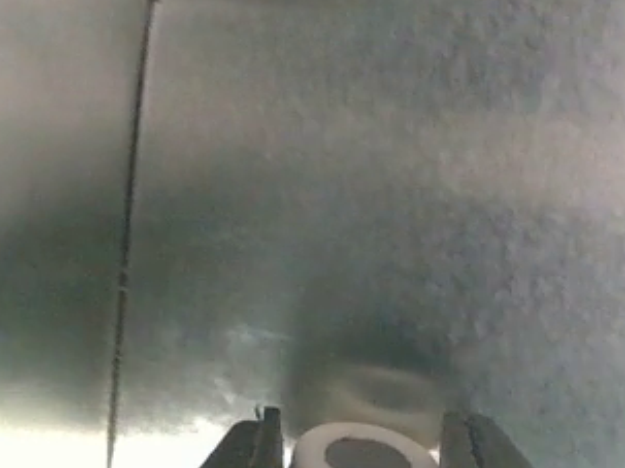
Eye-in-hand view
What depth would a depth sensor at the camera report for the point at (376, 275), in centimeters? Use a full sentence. The photo places the point at (376, 275) at a depth of 10.1 cm.
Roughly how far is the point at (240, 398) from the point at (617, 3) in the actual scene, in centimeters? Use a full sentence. Taking depth into account, the point at (240, 398) and the point at (617, 3) are 6.8 cm apart.
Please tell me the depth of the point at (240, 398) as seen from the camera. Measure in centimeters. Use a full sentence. The camera sees the point at (240, 398) at a depth of 10.9 cm.
